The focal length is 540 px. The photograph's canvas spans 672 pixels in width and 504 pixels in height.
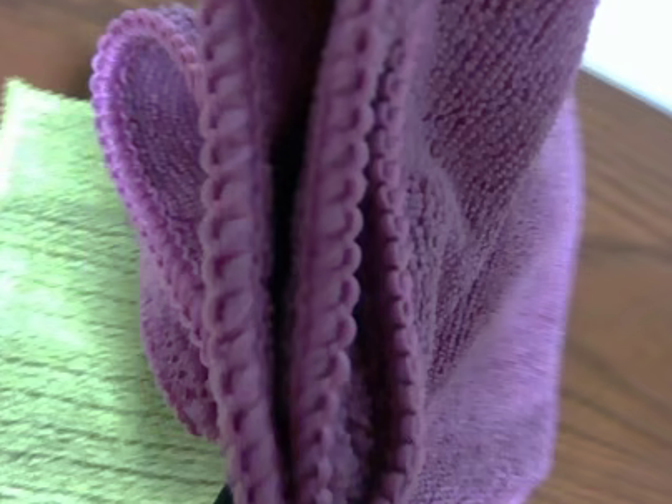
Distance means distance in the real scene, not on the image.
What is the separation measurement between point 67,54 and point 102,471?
0.439 ft

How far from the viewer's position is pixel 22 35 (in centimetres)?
17.2

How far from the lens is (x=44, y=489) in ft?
0.415

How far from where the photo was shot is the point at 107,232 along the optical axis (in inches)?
5.36

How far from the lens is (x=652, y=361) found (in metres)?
0.251

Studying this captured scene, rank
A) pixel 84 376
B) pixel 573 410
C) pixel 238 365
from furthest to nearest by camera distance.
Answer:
pixel 573 410
pixel 84 376
pixel 238 365

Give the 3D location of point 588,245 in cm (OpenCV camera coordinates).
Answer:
(11.1, -0.3, 24.5)

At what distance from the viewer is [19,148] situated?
5.28 inches

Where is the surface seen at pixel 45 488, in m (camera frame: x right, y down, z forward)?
(-0.071, 0.058, 0.126)

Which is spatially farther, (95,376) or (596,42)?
(596,42)

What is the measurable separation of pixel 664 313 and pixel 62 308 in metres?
0.253

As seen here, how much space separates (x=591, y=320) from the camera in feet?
0.791

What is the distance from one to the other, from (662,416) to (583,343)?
0.179 ft

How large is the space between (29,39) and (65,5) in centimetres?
1.7

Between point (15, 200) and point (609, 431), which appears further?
point (609, 431)

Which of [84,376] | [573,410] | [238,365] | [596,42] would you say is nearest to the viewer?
[238,365]

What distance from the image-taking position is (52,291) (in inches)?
5.21

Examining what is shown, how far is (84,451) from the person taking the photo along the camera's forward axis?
0.424 feet

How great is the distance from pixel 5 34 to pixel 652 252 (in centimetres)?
27.9

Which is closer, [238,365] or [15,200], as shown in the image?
[238,365]

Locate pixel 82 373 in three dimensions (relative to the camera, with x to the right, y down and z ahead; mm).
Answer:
(-64, 30, 131)

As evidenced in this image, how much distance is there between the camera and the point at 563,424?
23.0cm
